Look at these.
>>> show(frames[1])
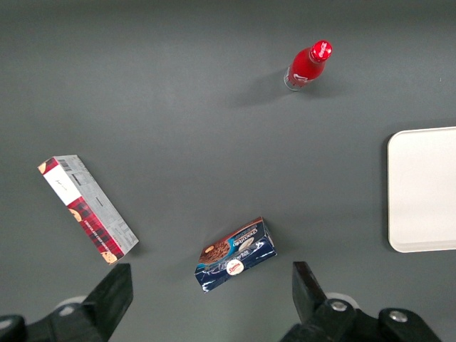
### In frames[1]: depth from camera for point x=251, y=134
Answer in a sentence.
The depth at point x=251, y=134 is 59.5 cm.

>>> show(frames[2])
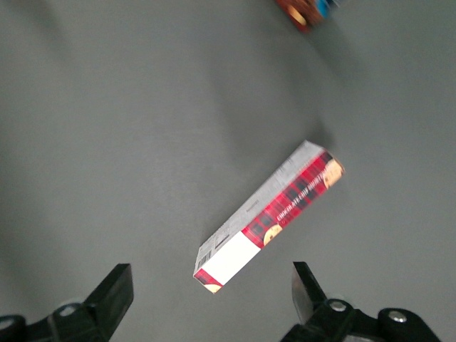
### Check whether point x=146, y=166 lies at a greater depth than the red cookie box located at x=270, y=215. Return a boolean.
True

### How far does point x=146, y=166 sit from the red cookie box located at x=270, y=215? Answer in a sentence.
From the red cookie box located at x=270, y=215 to point x=146, y=166 it is 20.3 cm.

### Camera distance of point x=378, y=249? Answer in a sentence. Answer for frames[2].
Relative to the camera, point x=378, y=249 sits at a depth of 46.0 cm.

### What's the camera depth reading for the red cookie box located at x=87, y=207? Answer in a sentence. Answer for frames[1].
As far as I can tell, the red cookie box located at x=87, y=207 is 52.4 cm from the camera.

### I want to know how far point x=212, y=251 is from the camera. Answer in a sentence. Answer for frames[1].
The image puts point x=212, y=251 at a depth of 56.0 cm.

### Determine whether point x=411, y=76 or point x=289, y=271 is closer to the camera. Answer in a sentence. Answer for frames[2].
For point x=411, y=76 versus point x=289, y=271, closer to the camera is point x=411, y=76.

